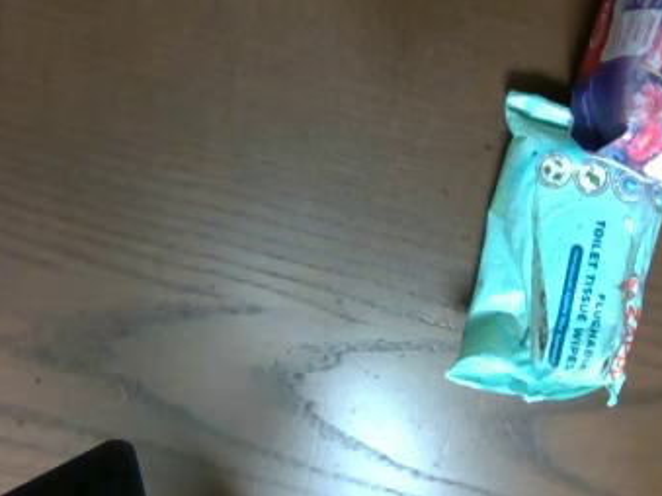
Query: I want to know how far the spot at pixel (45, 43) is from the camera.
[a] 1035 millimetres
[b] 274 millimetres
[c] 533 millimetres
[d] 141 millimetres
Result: [b] 274 millimetres
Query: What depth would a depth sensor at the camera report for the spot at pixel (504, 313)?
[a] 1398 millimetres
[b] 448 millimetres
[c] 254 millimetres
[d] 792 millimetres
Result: [c] 254 millimetres
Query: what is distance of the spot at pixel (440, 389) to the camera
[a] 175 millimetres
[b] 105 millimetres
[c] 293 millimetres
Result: [c] 293 millimetres
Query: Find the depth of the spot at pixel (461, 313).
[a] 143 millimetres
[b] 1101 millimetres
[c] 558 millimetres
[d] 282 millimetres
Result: [d] 282 millimetres
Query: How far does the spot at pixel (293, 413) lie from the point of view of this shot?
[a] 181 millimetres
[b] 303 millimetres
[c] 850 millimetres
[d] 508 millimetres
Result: [b] 303 millimetres
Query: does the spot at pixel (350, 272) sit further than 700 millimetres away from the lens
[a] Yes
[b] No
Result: [b] No
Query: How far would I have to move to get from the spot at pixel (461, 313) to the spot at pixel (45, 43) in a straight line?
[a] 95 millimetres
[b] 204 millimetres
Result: [b] 204 millimetres
